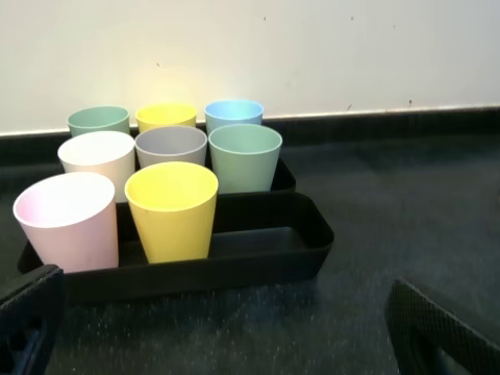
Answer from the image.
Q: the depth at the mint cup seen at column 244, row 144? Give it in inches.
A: Roughly 15.2 in.
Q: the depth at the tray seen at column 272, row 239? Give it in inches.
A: Roughly 13.6 in.
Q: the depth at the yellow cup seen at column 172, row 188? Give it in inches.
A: Roughly 12.0 in.
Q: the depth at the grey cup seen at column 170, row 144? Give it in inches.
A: Roughly 15.3 in.
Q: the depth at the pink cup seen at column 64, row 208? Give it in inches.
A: Roughly 11.4 in.
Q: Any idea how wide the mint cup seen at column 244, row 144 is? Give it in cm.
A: Around 6.5 cm across.
